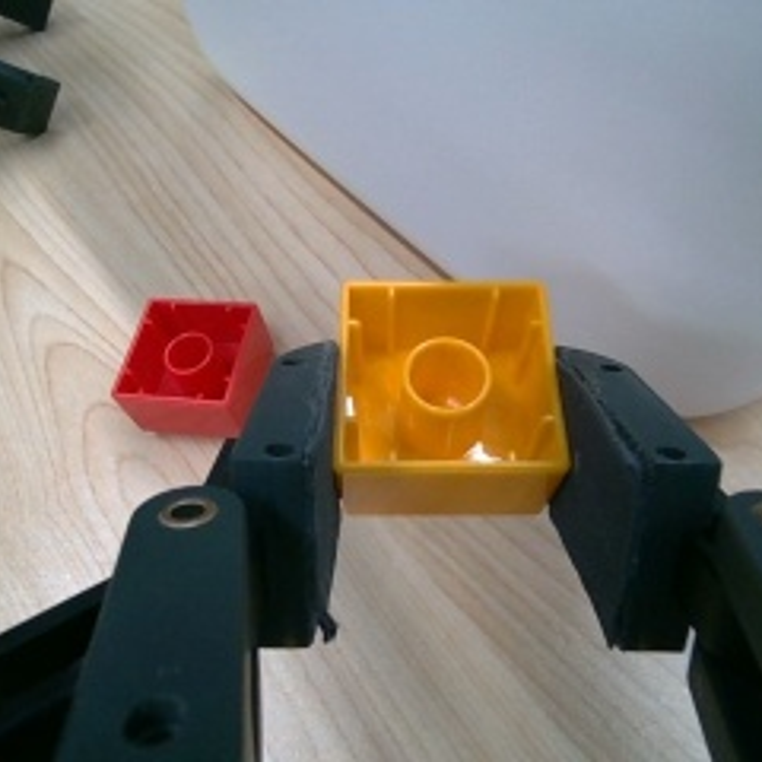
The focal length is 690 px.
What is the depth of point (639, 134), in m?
0.105
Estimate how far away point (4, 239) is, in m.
0.244
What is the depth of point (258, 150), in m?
0.253
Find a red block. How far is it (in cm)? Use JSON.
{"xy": [201, 350], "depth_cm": 18.5}
